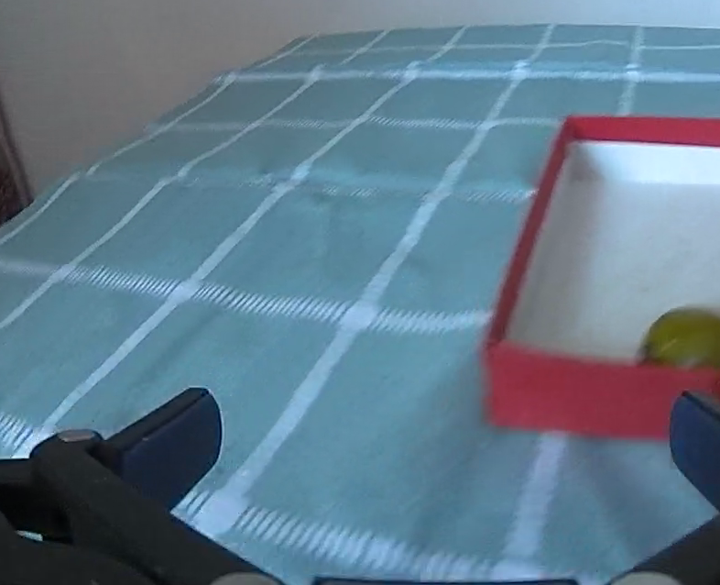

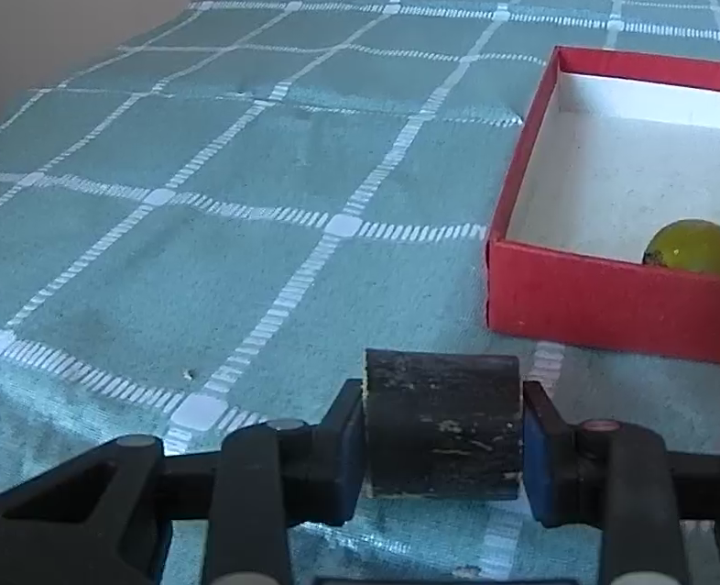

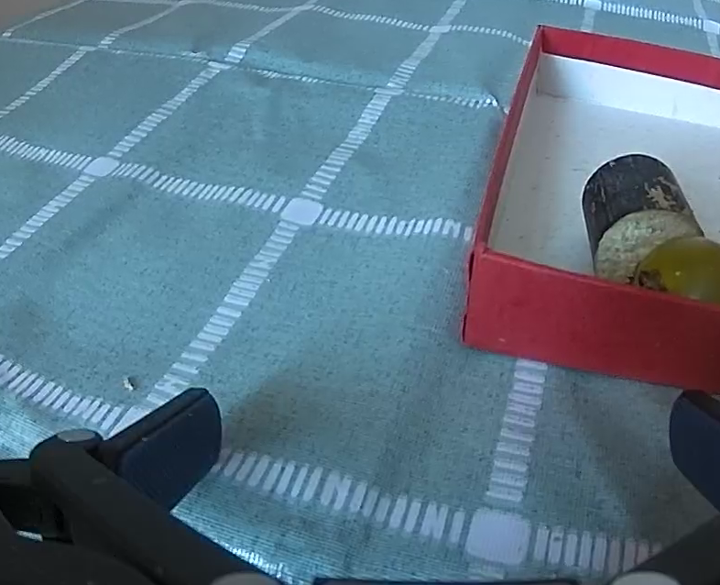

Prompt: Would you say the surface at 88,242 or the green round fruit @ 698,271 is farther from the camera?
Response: the surface at 88,242

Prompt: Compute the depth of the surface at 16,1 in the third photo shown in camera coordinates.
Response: 828 millimetres

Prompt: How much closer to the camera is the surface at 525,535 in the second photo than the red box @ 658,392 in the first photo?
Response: 27 millimetres

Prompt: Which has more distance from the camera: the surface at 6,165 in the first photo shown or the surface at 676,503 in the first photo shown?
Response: the surface at 6,165 in the first photo shown

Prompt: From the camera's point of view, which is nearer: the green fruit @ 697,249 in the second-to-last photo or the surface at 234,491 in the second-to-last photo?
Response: the surface at 234,491 in the second-to-last photo

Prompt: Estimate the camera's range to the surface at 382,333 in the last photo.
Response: 194 millimetres

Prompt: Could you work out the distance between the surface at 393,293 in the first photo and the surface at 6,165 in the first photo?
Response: 961 millimetres

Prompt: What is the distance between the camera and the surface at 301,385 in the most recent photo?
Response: 179 millimetres

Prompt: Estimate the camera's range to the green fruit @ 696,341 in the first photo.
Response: 180 millimetres

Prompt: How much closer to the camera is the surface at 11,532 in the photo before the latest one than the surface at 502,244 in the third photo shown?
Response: 151 millimetres

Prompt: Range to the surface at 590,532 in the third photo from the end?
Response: 172 millimetres

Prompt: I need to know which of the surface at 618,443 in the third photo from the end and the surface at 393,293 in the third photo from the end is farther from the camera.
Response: the surface at 393,293 in the third photo from the end

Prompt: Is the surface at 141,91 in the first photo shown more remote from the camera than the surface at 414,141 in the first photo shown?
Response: yes

